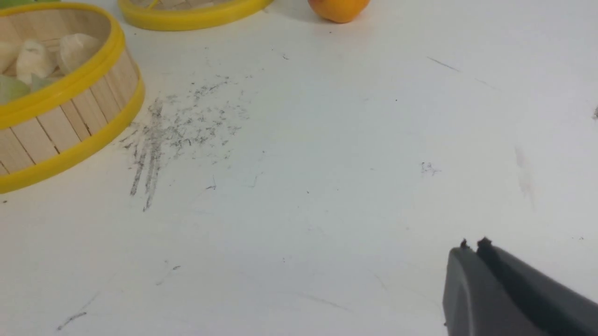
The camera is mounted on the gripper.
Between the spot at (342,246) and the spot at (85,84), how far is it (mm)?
237 millimetres.
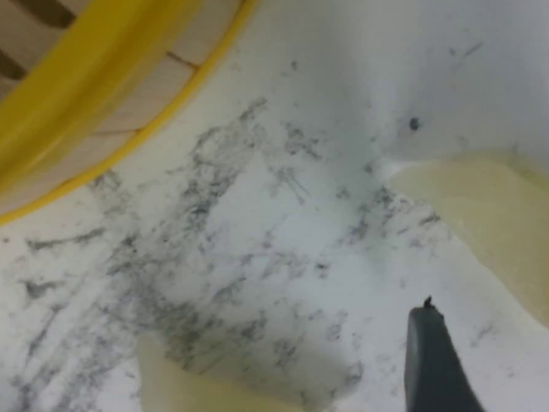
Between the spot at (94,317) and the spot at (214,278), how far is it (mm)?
32 millimetres.
